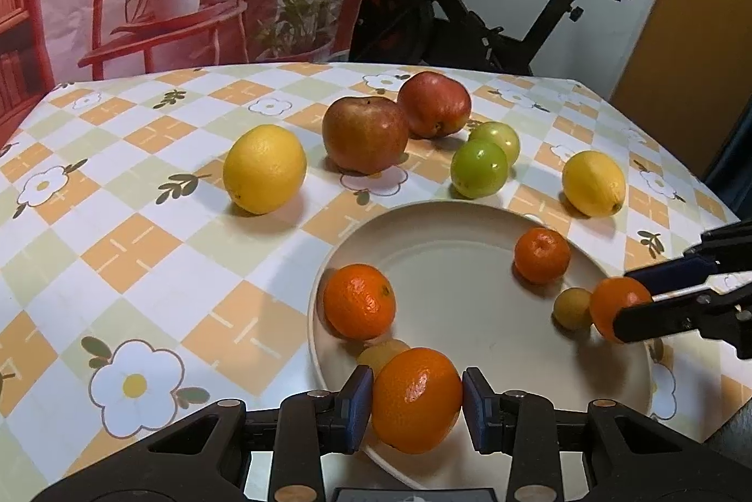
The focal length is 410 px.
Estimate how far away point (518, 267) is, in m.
0.261
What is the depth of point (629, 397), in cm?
21.0
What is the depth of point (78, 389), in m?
0.155
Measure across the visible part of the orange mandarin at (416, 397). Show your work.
Physical size: about 4.1 cm
Endpoints: (413, 454), (420, 347)
Size in pixels = sqrt((420 - 413)^2 + (454 - 347)^2) = 107 px
